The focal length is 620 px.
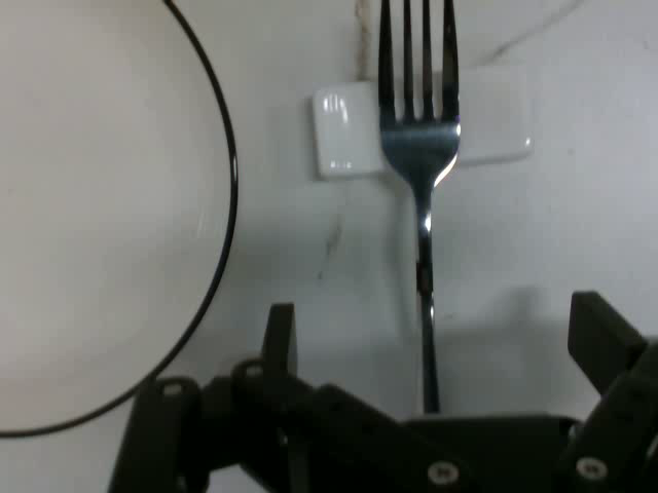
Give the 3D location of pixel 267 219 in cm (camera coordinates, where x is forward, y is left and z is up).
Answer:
(23.7, 2.4, 1.0)

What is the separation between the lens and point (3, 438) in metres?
0.254

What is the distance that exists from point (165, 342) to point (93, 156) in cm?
7.8

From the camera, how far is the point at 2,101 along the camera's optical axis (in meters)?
0.245

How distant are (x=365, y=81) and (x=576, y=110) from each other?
2.97 inches

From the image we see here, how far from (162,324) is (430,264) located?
10.6cm

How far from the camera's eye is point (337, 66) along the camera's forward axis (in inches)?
9.04

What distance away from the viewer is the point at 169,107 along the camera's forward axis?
23.8cm

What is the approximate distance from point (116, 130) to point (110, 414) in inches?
4.41

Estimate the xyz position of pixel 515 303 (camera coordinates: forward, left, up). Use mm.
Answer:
(229, -68, -21)

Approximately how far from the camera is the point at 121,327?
0.246m

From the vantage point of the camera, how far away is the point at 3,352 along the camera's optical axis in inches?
9.92

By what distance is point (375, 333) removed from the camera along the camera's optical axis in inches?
9.23

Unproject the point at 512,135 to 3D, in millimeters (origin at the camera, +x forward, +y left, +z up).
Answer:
(221, -65, 39)

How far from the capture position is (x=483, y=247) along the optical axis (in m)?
0.229

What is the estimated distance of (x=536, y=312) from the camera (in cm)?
22.9

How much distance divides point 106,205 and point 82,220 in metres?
0.011

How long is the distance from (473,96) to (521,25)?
3.1cm
